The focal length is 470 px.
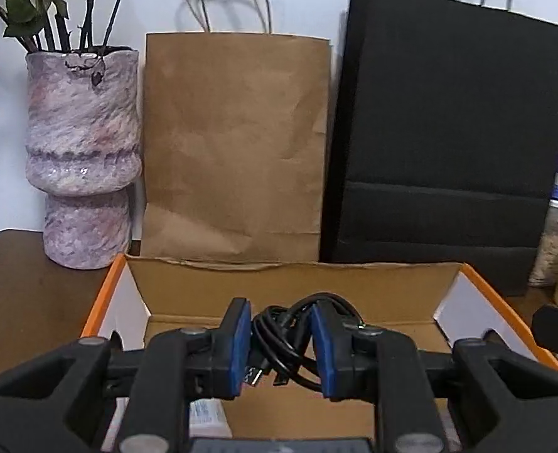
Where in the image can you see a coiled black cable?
[285,341]

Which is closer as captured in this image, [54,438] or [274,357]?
[54,438]

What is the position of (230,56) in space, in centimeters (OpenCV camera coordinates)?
(-5.1, -17.7, 46.7)

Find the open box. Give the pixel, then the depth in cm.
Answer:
(285, 285), 42.0 cm

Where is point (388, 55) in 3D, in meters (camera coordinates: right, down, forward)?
(0.106, -0.163, 0.420)

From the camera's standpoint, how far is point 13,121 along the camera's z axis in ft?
1.748

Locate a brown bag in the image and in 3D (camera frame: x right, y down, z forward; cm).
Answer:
(236,147), at (-4.5, -8.4, 49.0)

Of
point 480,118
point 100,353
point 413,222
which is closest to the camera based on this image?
point 100,353

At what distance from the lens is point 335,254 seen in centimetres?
49.1

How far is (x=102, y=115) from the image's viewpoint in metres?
0.429

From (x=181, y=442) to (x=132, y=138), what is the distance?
0.448 meters

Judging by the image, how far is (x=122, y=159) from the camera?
46.8 cm

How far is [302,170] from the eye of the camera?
501 mm

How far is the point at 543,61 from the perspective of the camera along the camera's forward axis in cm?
41.8

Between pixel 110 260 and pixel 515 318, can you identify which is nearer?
pixel 515 318

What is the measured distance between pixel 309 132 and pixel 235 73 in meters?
0.101

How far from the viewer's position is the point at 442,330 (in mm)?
439

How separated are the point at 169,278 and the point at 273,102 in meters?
0.211

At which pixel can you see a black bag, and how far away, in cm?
(448, 133), 44.7 cm

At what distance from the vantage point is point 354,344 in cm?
10.7

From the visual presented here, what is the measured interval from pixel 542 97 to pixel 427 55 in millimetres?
141
